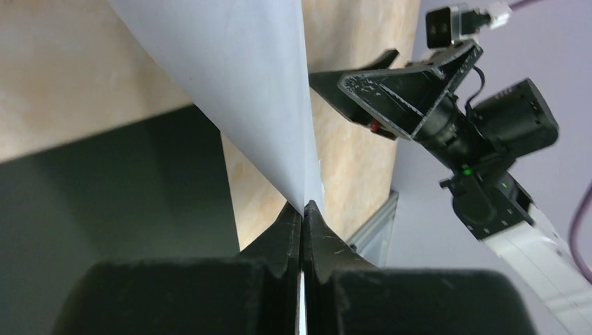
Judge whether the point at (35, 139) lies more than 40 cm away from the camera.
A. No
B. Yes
A.
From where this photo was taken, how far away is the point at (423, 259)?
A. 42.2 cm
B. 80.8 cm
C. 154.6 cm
B.
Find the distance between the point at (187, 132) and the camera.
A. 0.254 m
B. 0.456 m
A.
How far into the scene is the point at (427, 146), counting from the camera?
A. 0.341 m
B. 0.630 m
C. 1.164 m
A.
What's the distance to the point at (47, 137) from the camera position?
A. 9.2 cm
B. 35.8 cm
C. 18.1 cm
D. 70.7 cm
C.
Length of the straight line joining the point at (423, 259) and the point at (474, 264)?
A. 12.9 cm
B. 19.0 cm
A.
